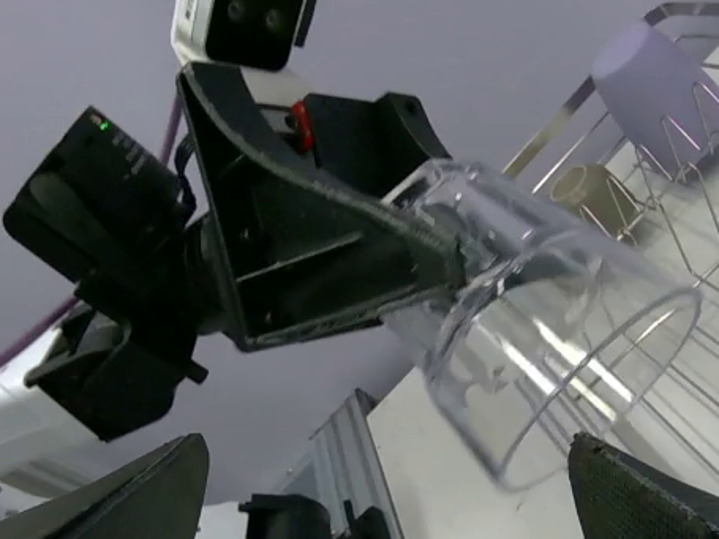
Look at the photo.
1. If this image were displayed mirrored, would the beige cup at (593, 199) show up on the right or left half?
Left.
2. With 12 o'clock as straight ahead, which is closer to the direction of the beige cup at (593, 199) for a viewer in front of the camera looking back at it: 9 o'clock or 3 o'clock?
9 o'clock.
